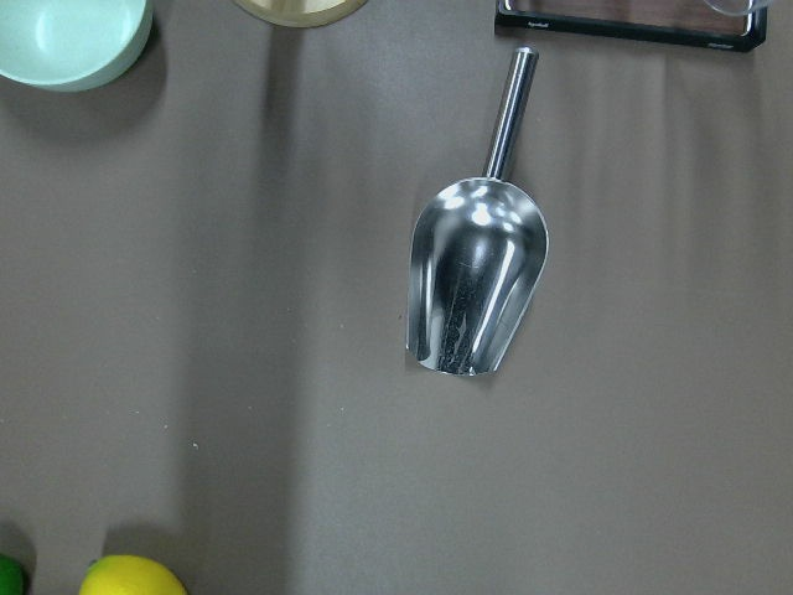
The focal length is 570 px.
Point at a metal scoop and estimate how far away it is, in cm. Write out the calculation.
Pixel: (480, 234)
Edge pixels: (428, 205), (541, 215)
Size in the image = √((541 - 428)² + (215 - 205)²) = 113 px
Real size ≈ 8.1 cm
Depth = focal length · real size / size in the image = 570 · 8.1 / 113 = 40.9 cm
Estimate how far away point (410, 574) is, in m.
0.438
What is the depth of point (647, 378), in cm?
45.1
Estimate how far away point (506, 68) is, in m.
0.460
